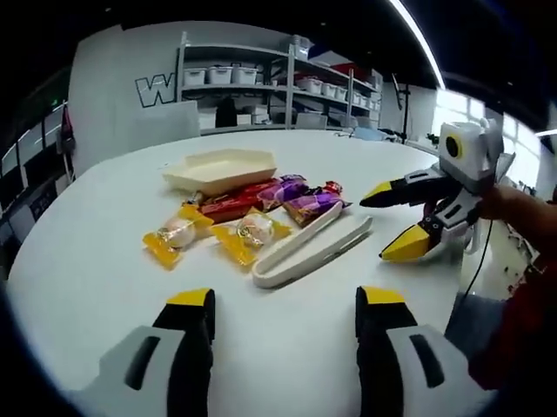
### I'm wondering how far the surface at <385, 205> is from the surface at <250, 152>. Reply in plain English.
Straight line: 29.6 cm.

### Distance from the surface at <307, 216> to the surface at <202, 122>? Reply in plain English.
Close to 232.9 cm.

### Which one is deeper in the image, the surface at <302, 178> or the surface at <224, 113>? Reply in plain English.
The surface at <224, 113>, I'd say.

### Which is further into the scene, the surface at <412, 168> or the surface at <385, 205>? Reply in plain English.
The surface at <412, 168> is further.

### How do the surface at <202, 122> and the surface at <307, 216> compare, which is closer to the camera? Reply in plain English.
It looks like the surface at <307, 216> is nearer.

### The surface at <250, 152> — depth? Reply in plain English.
Depth: 38.8 cm.

